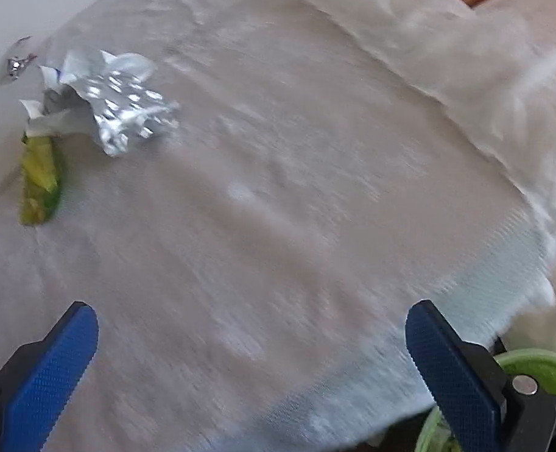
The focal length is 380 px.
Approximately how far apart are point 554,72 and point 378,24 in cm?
13.0

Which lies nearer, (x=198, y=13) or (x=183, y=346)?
(x=183, y=346)

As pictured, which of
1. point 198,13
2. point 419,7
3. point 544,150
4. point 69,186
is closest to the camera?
point 544,150

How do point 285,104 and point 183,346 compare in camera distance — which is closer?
point 183,346

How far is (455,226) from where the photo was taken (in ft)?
0.588

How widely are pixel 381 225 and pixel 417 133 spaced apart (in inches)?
2.45

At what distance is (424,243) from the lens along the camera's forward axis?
0.181 metres

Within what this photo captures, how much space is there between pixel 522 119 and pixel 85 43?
456 millimetres

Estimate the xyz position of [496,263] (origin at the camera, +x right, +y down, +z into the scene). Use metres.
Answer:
(0.115, 0.021, 0.173)

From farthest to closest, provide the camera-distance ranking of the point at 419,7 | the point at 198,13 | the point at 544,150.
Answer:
the point at 198,13 → the point at 419,7 → the point at 544,150

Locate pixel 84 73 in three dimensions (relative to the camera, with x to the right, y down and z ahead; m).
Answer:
(-0.147, -0.116, 0.243)

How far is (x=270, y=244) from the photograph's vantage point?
8.04 inches

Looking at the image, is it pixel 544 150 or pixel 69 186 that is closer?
pixel 544 150

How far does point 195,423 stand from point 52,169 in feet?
0.723

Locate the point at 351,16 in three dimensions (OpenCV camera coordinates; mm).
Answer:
(58, -158, 251)

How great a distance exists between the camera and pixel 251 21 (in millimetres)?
289

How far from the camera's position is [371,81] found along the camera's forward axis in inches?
9.01

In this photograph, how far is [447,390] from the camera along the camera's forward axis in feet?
0.277

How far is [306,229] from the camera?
0.202 meters

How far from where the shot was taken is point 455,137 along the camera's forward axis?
19.6cm

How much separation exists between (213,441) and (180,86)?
0.830 ft

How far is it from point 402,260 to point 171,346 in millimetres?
131

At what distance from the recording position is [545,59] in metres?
0.173
